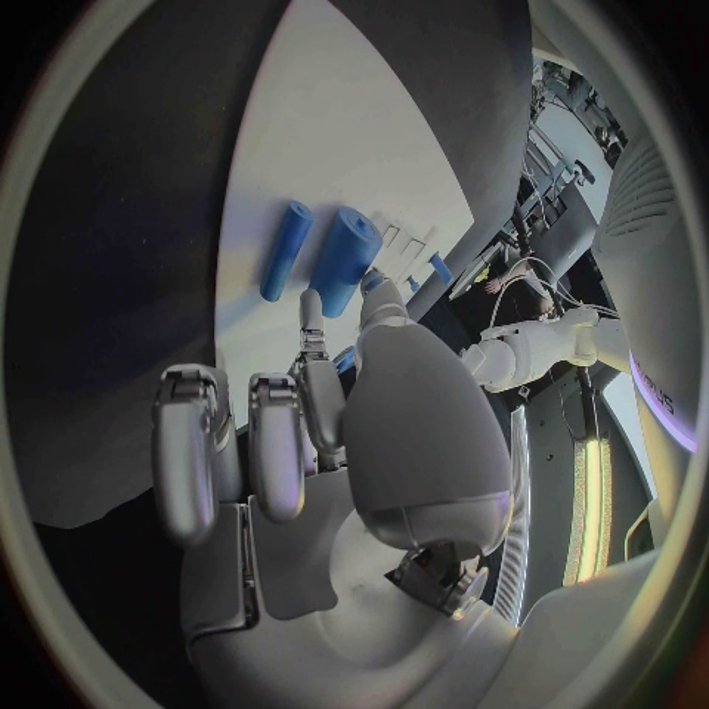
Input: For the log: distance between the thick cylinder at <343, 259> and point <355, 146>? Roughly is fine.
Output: Roughly 2 inches.
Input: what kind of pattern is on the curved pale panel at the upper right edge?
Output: it has a set of parallel curved slots, like a vent.
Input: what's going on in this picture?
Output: a grey robot hand is reaching over a white tabletop with blue cylinders and some small white and blue pieces on it, with another robot arm and cluttered equipment off to the right.
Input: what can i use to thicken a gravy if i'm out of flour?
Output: cornstarch mixed with cold water
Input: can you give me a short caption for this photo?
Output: robot hand reaching toward blue cylinders
